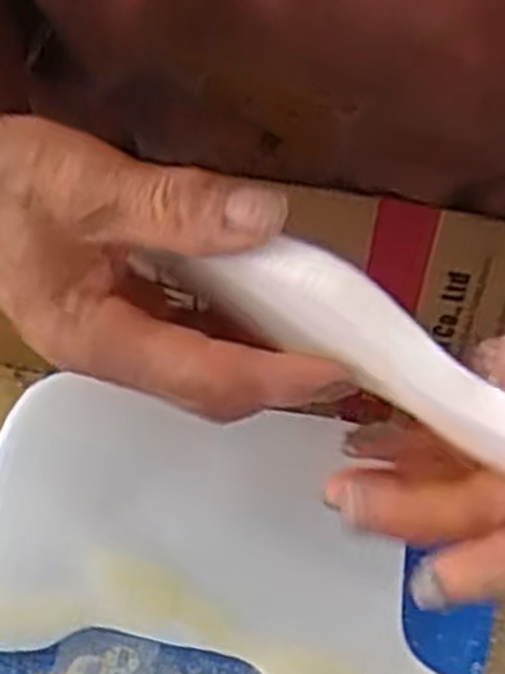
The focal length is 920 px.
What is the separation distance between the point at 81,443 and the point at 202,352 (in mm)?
173

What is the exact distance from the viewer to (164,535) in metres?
0.42

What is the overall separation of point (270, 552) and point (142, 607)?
0.207 feet

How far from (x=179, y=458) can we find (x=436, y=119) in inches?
7.37

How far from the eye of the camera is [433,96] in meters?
0.36

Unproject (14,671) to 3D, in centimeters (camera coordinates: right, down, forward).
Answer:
(-11.1, 15.5, 41.2)

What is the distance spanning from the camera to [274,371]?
11.05 inches

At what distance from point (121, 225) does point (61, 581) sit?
202mm

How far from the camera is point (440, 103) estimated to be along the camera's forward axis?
14.20 inches

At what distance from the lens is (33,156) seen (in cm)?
28.4

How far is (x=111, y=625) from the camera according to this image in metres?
0.40

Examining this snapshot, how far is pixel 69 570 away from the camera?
0.41m

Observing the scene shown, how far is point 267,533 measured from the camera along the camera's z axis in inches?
16.60

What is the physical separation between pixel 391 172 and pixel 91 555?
22.0 cm

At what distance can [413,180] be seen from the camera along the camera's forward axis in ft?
1.39

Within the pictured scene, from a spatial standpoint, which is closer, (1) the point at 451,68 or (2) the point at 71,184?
(2) the point at 71,184

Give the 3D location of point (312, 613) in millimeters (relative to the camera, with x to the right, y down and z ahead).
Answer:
(27, 126, 409)

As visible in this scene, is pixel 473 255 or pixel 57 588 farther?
pixel 473 255

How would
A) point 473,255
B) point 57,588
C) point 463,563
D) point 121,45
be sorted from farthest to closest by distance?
point 473,255 → point 57,588 → point 121,45 → point 463,563

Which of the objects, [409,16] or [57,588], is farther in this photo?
[57,588]

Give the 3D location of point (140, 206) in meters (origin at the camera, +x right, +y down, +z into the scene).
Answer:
(-0.033, -0.038, 0.274)

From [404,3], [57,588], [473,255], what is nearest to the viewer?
[404,3]

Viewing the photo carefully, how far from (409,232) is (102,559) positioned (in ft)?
0.70
